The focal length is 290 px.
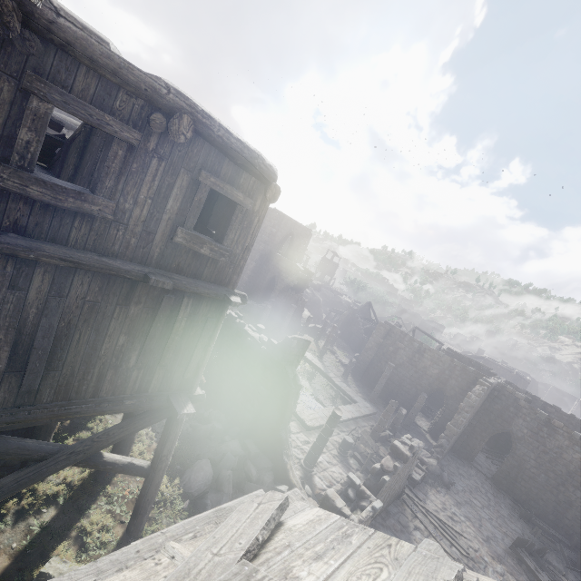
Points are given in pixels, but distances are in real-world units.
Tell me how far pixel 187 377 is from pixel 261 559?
4.78 metres

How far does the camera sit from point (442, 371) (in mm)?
26062

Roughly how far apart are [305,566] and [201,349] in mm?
4910

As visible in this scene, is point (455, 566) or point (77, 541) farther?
point (77, 541)

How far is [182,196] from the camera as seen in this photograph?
5.23 m

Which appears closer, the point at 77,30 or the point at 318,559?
the point at 318,559

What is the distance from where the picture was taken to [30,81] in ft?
11.4

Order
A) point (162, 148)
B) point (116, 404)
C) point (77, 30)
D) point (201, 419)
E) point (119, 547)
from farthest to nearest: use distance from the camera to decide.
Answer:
point (201, 419) → point (119, 547) → point (116, 404) → point (162, 148) → point (77, 30)

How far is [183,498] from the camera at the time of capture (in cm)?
937

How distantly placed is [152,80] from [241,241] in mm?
3126

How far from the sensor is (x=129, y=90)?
4.18 metres

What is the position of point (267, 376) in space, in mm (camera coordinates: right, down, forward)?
(-1010, 3744, 12680)

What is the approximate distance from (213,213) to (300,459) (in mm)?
12894

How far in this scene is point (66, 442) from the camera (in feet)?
28.9

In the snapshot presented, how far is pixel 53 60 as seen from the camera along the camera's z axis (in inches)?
142

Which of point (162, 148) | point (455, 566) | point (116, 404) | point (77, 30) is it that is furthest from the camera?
point (116, 404)

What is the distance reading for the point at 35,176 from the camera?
3.83 meters

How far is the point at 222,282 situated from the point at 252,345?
7.96 meters

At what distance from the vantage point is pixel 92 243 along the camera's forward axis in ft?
15.1

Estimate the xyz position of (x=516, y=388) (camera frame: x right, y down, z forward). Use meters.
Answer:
(23.33, 10.05, 29.92)

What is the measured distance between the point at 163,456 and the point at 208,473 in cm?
356

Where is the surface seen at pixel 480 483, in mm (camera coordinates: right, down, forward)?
(13943, 14142, 21297)

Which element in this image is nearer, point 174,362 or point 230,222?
point 230,222
